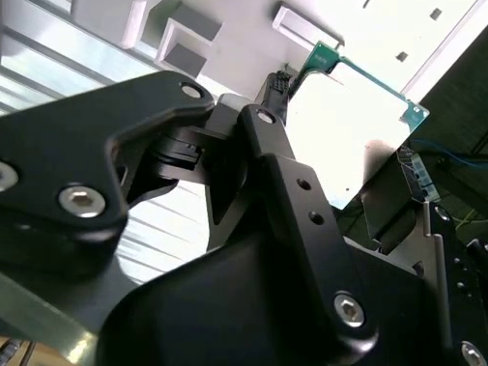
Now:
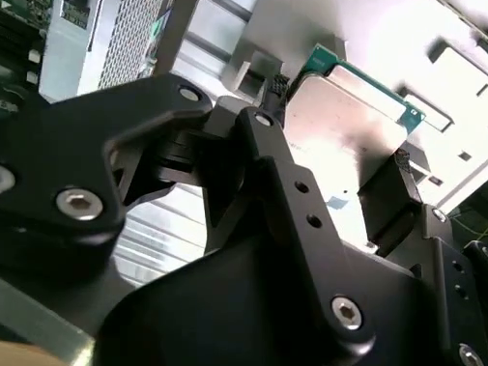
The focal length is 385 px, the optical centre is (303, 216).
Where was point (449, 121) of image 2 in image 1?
[341, 40]
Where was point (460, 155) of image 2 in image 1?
hidden
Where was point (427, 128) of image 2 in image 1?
hidden
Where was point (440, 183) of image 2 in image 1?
hidden
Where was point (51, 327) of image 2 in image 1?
on the gripper
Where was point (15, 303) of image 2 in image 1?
on the gripper
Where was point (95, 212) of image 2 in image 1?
on the gripper
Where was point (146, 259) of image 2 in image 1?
hidden
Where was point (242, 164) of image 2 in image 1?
on the gripper
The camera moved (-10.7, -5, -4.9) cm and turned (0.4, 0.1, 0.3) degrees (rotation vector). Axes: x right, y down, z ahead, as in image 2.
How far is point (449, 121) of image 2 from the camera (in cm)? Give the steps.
Match in image 1: (341, 40)
Lens distortion: small
Corrected for the turn = (341, 40) rotated by (-0.4, -0.1, -0.3) degrees = (339, 43)
Disparity in x = 339 − 449 = -110 px
Pixels from centre = 339 − 303 = 36 px
Depth = (focal length × move right − pixels from centre × move ahead) / disparity = (385 × (-10.7) − 36 × (-4.9)) / (-110) = (-4119.5 − (-176.4)) / (-110) = -3943.1 / (-110) = 35.8 cm
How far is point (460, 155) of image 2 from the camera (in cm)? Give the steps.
Match in image 1: hidden, so can't triangulate
Depth by eye ≈ 39.9 cm
